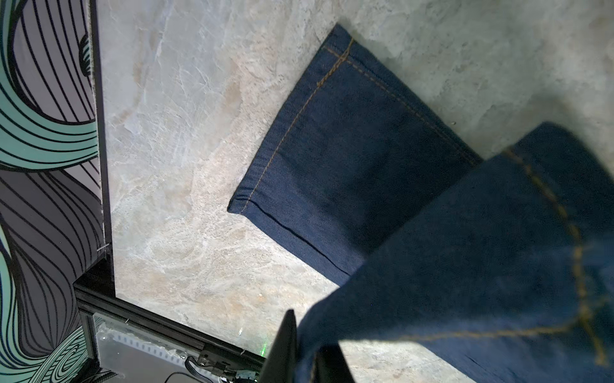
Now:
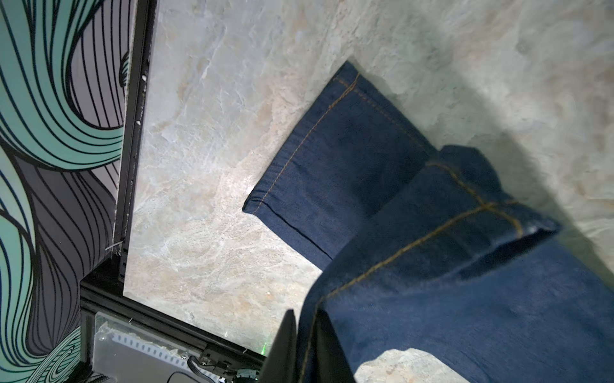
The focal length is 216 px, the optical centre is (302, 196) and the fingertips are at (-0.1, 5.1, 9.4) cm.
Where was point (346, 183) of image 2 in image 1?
[343, 176]
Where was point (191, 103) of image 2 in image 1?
[150, 87]
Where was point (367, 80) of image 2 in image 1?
[363, 47]
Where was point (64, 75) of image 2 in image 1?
[7, 64]
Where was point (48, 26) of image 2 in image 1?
out of view
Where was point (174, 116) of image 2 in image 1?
[134, 104]
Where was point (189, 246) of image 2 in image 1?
[172, 247]
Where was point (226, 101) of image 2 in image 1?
[187, 82]
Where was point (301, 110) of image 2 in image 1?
[274, 87]
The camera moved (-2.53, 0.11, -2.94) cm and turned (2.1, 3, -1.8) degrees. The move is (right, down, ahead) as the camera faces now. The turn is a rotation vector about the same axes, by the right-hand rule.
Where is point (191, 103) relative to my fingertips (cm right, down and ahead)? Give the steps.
In image 1: (150, 87)
Lens distortion: small
With the camera's turn undone = (150, 87) rotated by (-2.1, -3, 1.8) degrees = (139, 88)
Parallax in x = 139 - 191 = -52 px
Pixels from centre = 139 - 302 = -163 px
Depth = (focal length * move right - pixels from centre * move ahead) / parallax = (216 * (-2.53) - (-163) * (-2.94)) / (-52) = (-546.48 - 479.22) / (-52) = -1025.7 / (-52) = 19.7 cm
Right of the camera ~ -10.2 cm
Down from the camera ~ -7.9 cm
From the fingertips = (right, down, depth) - fingertips = (-10.2, -7.9, 19.7) - (-0.1, 5.1, 9.4) = (-10.1, -13.0, 10.3) cm
Between the fingers? no
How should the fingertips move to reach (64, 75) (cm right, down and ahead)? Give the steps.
In image 1: (7, 64)
Lens distortion: small
With the camera's turn undone = (7, 64) rotated by (-2.1, -3, 1.8) degrees = (-16, 55)
Parallax in x = -16 - 64 = -80 px
Pixels from centre = -16 - 302 = -318 px
Depth = (focal length * move right - pixels from centre * move ahead) / parallax = (216 * (-2.53) - (-318) * (-2.94)) / (-80) = (-546.48 - 934.92) / (-80) = -1481.4 / (-80) = 18.5 cm
Right of the camera ~ -20.4 cm
Down from the camera ~ -9.9 cm
From the fingertips = (right, down, depth) - fingertips = (-20.4, -9.9, 18.5) - (-0.1, 5.1, 9.4) = (-20.3, -15.0, 9.1) cm
Between the fingers? no
